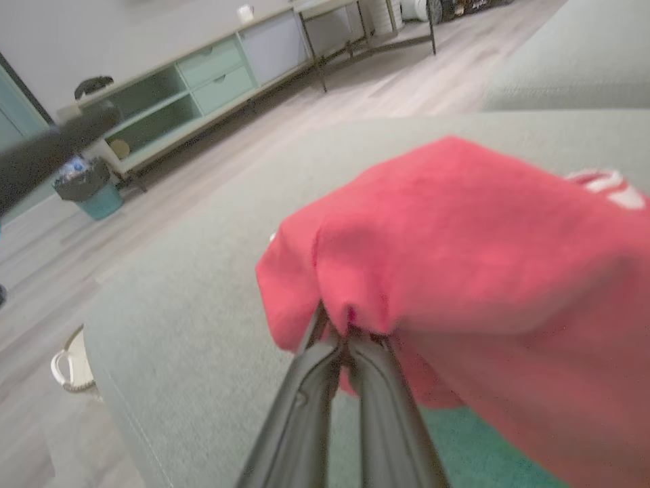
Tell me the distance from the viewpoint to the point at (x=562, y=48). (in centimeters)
51.0

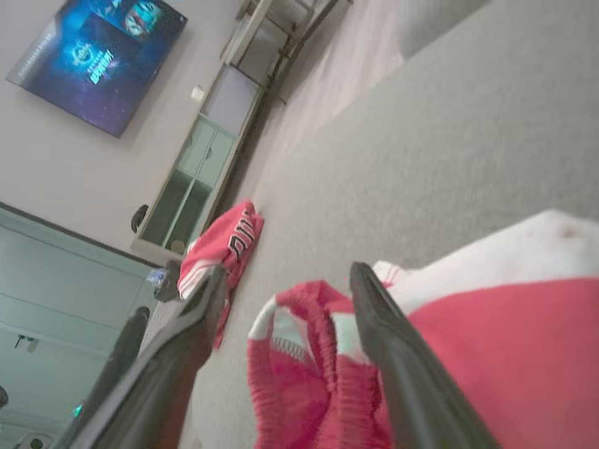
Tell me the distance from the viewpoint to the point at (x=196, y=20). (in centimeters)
272.8

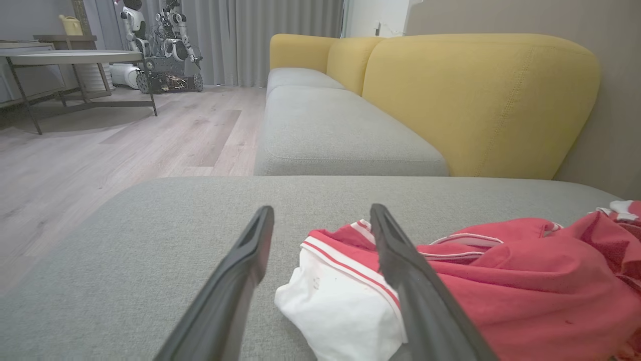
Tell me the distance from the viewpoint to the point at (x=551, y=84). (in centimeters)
56.7

